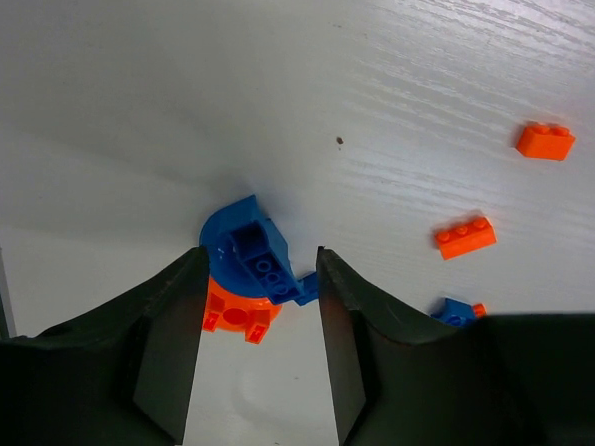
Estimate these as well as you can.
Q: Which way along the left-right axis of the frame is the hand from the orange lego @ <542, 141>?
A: Left.
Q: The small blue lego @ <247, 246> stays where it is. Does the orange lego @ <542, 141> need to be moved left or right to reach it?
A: Left.
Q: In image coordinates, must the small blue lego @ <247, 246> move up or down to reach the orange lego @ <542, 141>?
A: Up.
